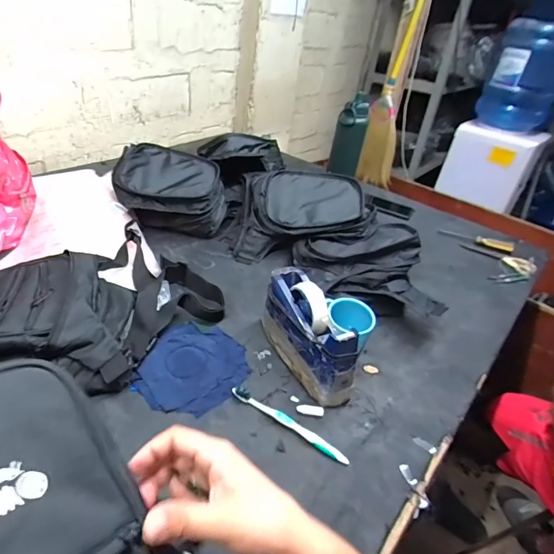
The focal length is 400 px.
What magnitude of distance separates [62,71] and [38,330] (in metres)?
0.90

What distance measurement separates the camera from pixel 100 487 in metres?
0.25

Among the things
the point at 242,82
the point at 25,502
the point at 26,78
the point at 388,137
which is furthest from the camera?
the point at 388,137

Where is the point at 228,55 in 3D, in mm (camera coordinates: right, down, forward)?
(-189, -855, 1470)

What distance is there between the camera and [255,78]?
59.62 inches

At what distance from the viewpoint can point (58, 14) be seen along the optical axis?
981 millimetres

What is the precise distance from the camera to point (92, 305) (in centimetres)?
58.3

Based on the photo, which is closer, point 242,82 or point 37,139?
point 37,139

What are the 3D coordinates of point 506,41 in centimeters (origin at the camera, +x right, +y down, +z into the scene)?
(87.0, -90.3, 156.6)

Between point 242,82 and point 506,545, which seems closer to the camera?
point 506,545

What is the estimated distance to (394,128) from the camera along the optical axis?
5.914 feet

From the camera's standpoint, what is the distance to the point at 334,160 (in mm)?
1173

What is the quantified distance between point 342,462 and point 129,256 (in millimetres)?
514

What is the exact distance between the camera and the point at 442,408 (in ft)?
2.13

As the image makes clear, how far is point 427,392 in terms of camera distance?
0.67 metres

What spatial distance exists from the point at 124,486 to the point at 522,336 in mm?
1284

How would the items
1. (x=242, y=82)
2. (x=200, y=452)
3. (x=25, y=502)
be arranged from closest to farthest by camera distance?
(x=25, y=502), (x=200, y=452), (x=242, y=82)

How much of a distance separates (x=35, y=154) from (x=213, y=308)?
2.746ft

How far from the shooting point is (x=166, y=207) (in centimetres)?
88.6

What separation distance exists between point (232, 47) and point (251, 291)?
1.13 metres

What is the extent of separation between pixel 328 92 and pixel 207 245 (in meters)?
1.65

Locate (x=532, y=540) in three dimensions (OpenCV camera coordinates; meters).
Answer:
(0.738, 0.769, 1.298)
